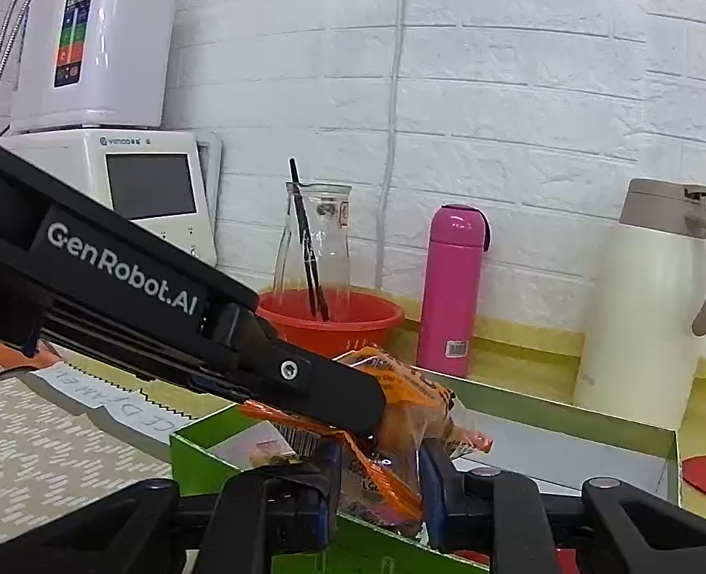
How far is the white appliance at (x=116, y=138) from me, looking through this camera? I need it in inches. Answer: 27.0 inches
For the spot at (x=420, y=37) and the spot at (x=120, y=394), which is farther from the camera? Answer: the spot at (x=420, y=37)
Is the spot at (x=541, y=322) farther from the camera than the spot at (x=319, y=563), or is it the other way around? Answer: the spot at (x=541, y=322)
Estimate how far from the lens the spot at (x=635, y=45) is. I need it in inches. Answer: 21.1 inches
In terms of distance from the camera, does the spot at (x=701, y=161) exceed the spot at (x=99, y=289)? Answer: yes
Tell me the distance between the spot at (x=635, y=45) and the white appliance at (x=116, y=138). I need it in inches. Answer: 26.7 inches
